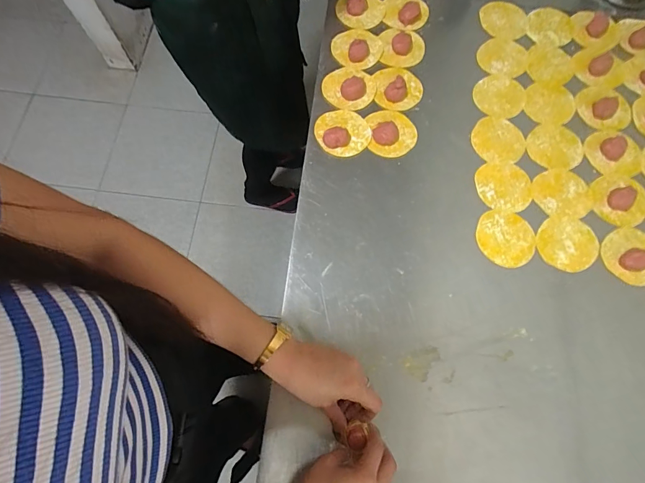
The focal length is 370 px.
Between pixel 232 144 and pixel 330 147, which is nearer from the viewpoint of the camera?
pixel 330 147

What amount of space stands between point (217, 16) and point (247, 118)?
0.292m

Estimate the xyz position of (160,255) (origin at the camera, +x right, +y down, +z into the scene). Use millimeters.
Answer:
(-142, 12, 326)

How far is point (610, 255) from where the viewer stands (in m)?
0.514

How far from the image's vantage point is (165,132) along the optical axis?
1.430 metres

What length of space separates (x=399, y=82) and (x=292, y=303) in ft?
1.201

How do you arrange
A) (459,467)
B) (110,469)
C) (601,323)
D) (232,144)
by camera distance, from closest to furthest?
1. (110,469)
2. (459,467)
3. (601,323)
4. (232,144)

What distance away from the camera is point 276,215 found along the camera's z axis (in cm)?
134.5

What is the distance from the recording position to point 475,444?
17.36 inches

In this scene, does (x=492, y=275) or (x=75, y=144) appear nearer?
(x=492, y=275)

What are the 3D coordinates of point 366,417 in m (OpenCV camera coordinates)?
(0.051, 0.201, 0.423)

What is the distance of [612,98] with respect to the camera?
0.585 metres

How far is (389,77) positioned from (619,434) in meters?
0.576

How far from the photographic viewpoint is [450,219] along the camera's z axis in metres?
0.528

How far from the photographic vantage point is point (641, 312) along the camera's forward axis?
0.495 meters

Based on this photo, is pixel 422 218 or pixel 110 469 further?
pixel 422 218

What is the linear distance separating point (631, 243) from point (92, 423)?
644 mm

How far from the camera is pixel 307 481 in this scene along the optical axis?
1.157 feet

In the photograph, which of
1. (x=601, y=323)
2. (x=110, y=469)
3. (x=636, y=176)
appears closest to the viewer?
(x=110, y=469)

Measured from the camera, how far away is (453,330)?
481mm

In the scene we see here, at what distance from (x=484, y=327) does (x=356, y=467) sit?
0.791 feet

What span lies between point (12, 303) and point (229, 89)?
72.2cm

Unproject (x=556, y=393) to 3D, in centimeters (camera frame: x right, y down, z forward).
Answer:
(28.8, 18.8, 45.7)
